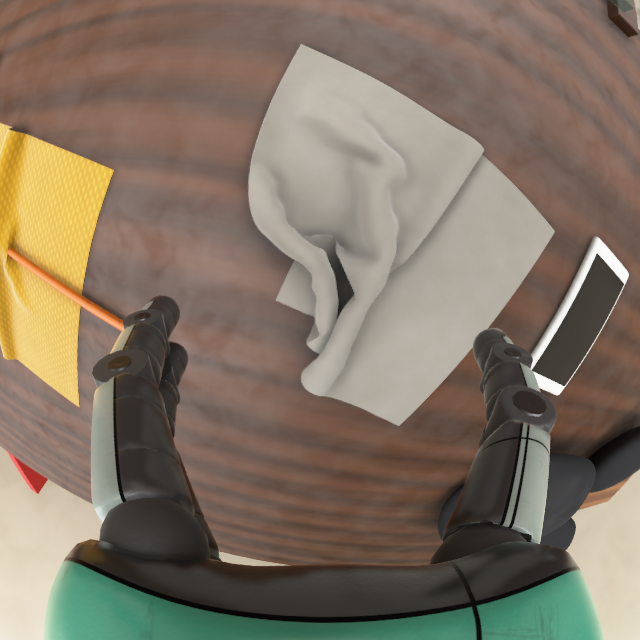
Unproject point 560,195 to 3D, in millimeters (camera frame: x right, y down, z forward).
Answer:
(191, -99, 174)

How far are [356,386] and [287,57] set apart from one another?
0.253m

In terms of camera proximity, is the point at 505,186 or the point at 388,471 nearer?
the point at 505,186

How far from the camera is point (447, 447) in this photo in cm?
28.0

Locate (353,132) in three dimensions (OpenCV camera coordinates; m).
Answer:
(0.020, -0.112, 0.157)

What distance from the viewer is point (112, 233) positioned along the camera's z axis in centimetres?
19.5

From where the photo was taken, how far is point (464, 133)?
15.5cm

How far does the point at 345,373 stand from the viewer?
0.784 ft

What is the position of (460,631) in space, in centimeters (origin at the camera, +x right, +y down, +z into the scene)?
(1.4, 3.1, 1.6)

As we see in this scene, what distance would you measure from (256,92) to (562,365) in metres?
0.343

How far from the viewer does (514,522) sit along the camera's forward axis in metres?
0.040

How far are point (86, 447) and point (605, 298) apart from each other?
63.8cm

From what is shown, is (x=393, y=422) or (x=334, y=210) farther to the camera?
(x=393, y=422)

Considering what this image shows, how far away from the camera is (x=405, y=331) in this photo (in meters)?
0.224

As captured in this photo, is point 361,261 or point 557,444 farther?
point 557,444

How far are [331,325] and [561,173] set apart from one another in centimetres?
22.0

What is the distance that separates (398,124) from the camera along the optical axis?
163mm

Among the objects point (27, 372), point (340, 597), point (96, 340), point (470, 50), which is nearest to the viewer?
point (340, 597)

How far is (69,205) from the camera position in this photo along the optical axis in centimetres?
18.2

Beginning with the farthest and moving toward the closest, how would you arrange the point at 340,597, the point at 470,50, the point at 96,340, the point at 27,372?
the point at 27,372 > the point at 96,340 > the point at 470,50 > the point at 340,597

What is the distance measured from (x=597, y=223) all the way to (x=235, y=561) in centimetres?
207.8

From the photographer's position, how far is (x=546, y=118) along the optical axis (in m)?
0.149

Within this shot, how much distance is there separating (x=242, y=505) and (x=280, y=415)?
18.0 centimetres
